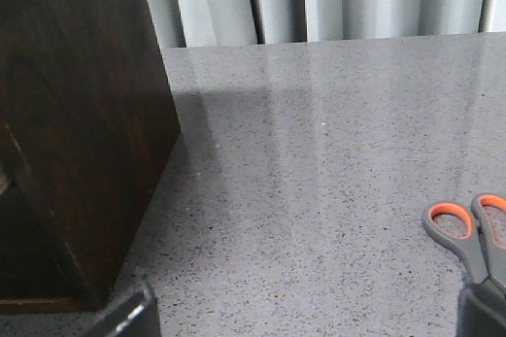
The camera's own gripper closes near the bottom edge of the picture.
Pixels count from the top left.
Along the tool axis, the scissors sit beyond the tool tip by 20.3 cm.
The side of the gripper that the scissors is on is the right.
